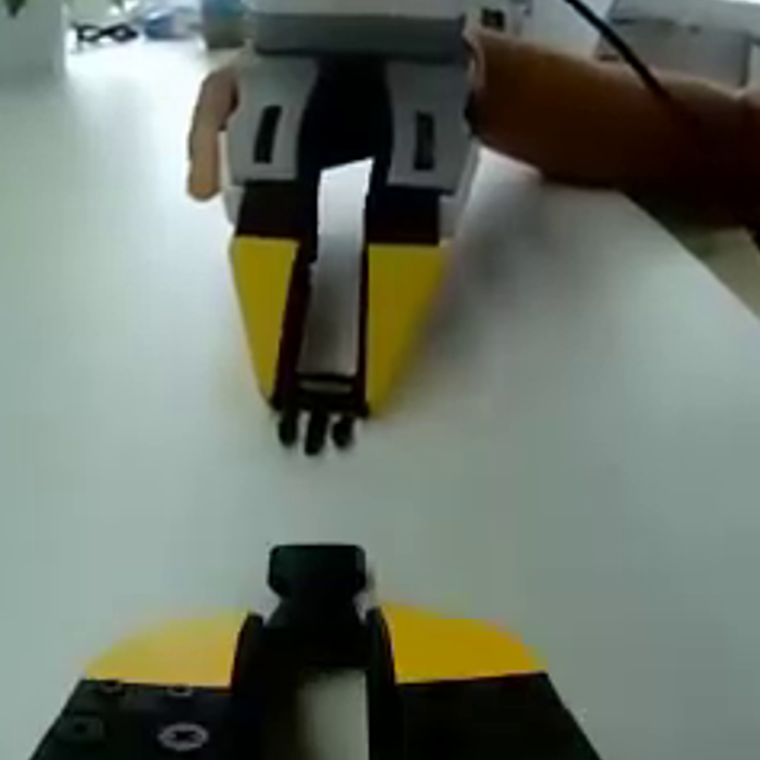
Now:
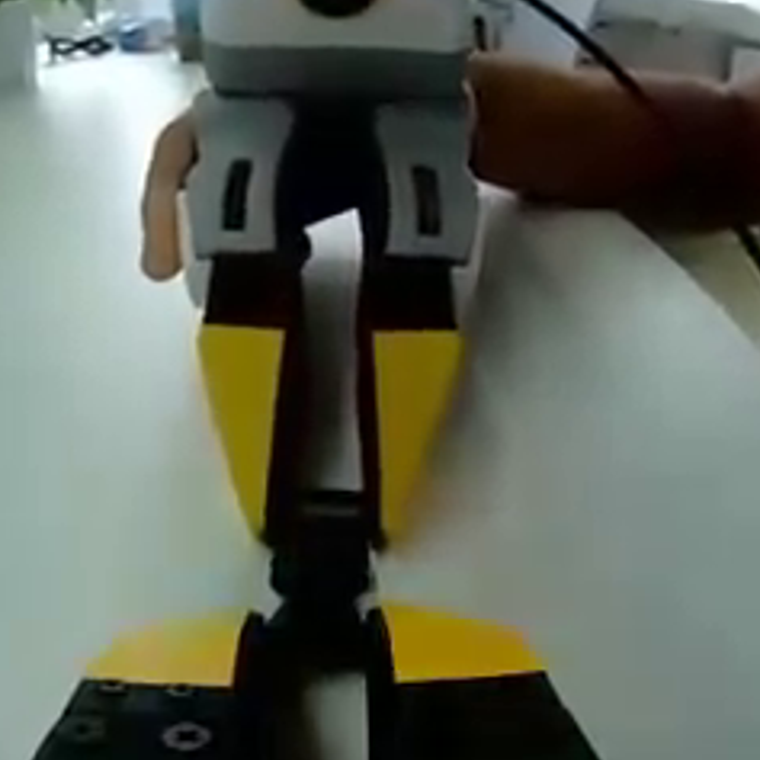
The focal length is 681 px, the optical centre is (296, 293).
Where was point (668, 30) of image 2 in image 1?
[687, 28]
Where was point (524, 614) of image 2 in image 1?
[519, 521]
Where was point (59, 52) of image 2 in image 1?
[85, 39]
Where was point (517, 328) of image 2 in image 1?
[521, 284]
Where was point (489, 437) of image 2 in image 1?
[492, 376]
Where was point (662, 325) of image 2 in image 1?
[658, 289]
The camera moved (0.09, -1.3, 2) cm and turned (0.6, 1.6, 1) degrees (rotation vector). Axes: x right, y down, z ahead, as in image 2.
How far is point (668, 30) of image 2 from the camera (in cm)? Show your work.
In image 1: (687, 28)
Lens distortion: too large to triangulate
Estimated depth ≈ 204.7 cm
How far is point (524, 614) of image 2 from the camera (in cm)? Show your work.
In image 1: (519, 521)
Lens distortion: too large to triangulate
Estimated depth ≈ 11.9 cm
